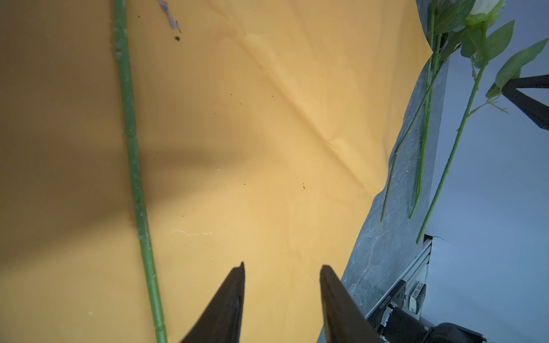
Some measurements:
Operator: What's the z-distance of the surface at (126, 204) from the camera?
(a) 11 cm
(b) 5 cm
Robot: a
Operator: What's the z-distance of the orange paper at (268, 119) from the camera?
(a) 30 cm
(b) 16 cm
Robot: b
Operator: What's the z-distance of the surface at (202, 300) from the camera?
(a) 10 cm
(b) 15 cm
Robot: b
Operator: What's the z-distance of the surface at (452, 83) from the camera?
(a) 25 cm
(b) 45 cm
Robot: b
